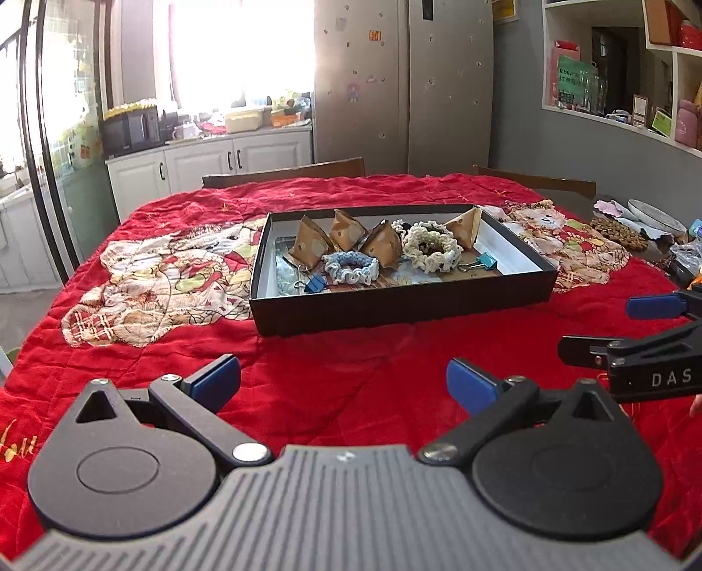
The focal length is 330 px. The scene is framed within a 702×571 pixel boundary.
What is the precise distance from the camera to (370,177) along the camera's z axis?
2.370 feet

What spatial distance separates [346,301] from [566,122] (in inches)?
52.90

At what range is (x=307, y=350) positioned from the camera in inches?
10.94

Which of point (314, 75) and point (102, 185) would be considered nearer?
point (314, 75)

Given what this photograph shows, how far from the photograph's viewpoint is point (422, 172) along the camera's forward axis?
1552 millimetres

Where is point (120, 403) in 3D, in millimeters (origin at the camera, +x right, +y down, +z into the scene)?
(-63, 34, 69)

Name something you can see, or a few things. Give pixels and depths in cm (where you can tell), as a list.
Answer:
- plate (654, 218)
- cream scrunchie (432, 253): 38.9 cm
- shallow black box (395, 308): 29.4 cm
- blue scrunchie (351, 267)

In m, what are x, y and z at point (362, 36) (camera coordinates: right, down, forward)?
(0.069, -1.106, 1.189)

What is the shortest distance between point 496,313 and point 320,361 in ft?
0.605

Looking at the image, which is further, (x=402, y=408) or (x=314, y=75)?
(x=314, y=75)

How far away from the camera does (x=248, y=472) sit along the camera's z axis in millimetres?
53

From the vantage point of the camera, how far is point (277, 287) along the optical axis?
348 mm

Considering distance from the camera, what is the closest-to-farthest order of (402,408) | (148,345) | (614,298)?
(402,408), (148,345), (614,298)

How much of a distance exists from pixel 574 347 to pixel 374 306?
6.82 inches

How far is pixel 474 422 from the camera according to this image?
0.232 ft

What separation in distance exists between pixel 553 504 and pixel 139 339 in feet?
1.146

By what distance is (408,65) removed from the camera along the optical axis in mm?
1284

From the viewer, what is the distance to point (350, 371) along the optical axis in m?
0.255
